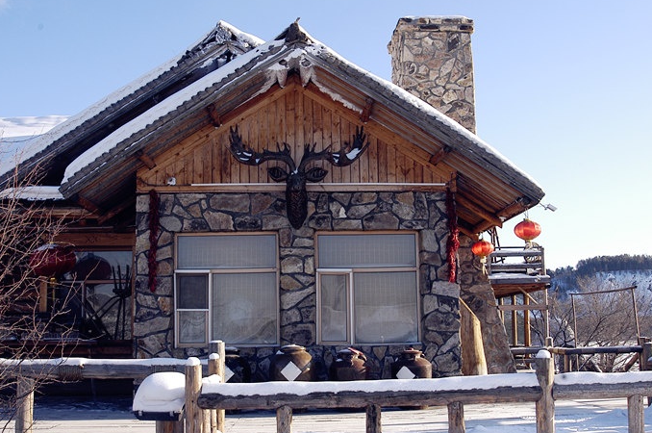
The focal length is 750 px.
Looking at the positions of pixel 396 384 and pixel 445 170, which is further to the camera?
pixel 445 170

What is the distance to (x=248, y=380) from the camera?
33.8 feet

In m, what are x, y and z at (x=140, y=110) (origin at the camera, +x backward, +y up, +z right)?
(-13.53, 1.92, -3.34)

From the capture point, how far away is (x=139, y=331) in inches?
413

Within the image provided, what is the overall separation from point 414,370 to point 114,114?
6742 mm

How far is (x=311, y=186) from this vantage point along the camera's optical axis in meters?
10.8

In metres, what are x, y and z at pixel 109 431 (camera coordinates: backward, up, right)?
(-8.29, -2.37, -2.39)

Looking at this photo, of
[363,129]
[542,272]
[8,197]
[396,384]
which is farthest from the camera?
[542,272]

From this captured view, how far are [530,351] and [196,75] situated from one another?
30.9ft

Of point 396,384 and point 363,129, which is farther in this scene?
point 363,129

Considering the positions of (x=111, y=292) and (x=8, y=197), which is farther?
(x=111, y=292)

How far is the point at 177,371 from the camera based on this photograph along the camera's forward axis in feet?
23.6

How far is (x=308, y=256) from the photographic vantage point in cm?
1069

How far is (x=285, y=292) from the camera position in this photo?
1064cm

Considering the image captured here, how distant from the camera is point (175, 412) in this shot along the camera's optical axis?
595 cm

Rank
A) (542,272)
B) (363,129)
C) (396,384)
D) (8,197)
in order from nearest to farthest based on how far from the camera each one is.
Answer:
(396,384) < (8,197) < (363,129) < (542,272)

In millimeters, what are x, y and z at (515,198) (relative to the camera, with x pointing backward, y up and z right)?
(-10490, 248, 2641)

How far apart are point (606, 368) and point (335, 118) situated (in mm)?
13893

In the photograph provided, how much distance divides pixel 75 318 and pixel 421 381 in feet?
26.2

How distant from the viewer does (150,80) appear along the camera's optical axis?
13.1 m

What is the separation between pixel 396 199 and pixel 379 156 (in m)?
0.69

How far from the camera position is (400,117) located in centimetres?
1049

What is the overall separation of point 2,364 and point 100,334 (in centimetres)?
619
